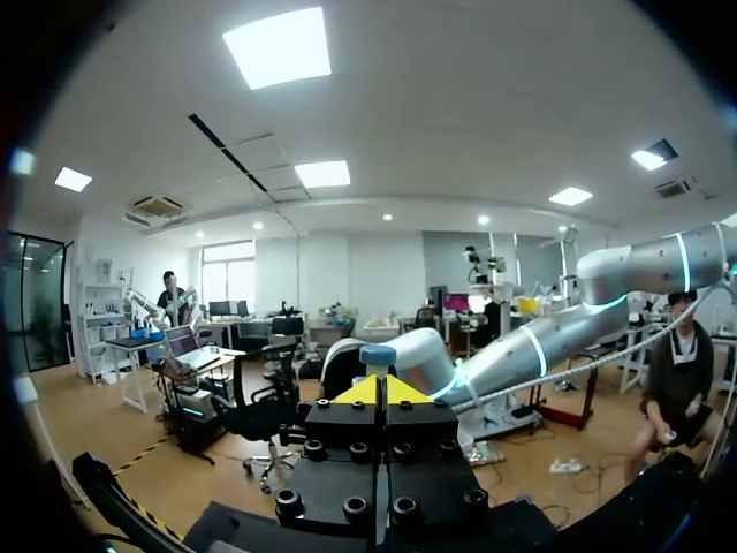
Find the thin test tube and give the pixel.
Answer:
[377,356]

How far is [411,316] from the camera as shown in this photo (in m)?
4.967

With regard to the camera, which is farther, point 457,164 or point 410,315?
point 410,315

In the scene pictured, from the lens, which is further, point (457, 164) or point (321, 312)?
point (321, 312)

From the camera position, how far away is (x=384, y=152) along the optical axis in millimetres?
2267

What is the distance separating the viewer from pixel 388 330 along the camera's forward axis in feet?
10.473

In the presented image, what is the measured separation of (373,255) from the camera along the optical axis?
4988 mm

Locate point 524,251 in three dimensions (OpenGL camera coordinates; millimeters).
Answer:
(3635, 927, -5357)

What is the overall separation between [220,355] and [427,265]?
14.170ft

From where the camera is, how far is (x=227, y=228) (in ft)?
12.531

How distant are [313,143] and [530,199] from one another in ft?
11.109

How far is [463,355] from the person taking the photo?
14.185 ft

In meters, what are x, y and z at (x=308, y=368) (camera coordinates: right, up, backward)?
(-0.698, -0.772, -2.215)

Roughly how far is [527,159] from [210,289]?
6388 mm

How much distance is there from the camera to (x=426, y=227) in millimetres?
4874

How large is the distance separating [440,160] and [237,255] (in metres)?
4.650

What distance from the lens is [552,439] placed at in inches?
51.52

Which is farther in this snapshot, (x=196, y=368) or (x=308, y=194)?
(x=308, y=194)
